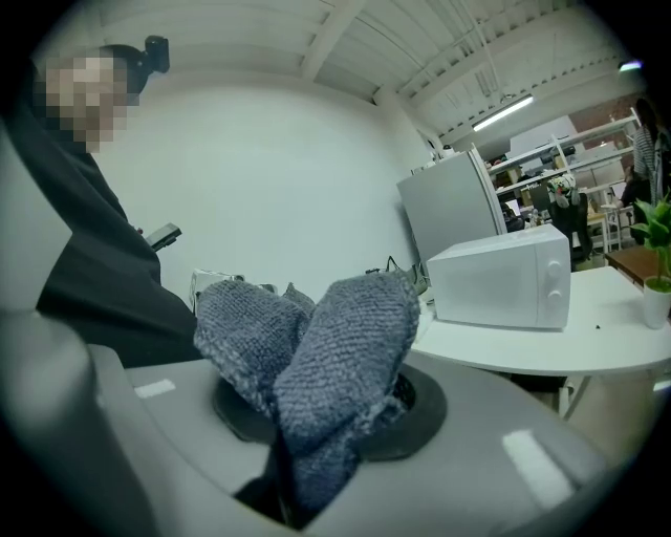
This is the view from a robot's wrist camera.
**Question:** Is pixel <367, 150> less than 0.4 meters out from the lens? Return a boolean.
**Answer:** False

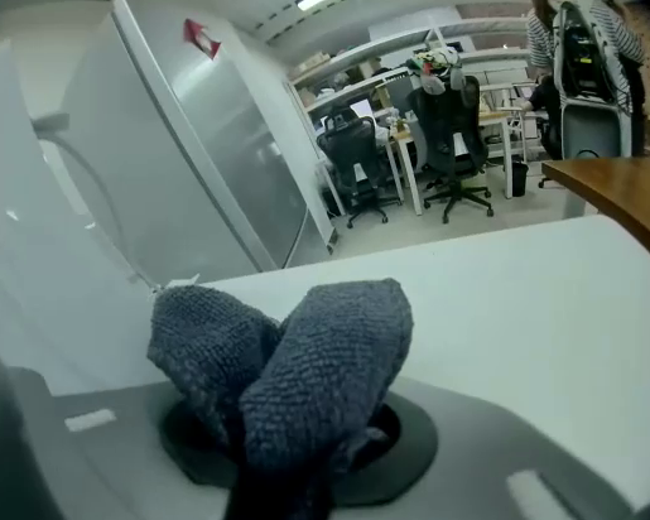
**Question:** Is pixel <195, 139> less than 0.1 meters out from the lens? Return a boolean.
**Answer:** False

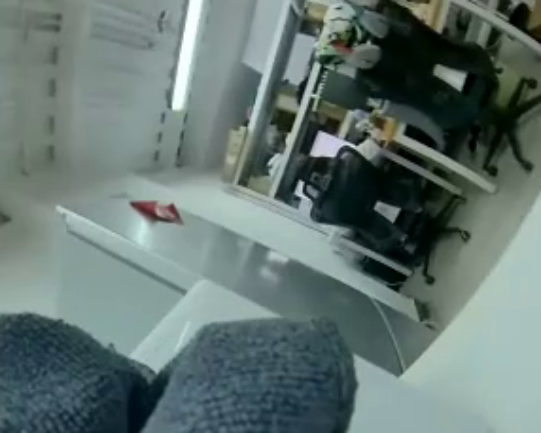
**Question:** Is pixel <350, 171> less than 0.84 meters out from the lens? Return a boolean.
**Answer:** False

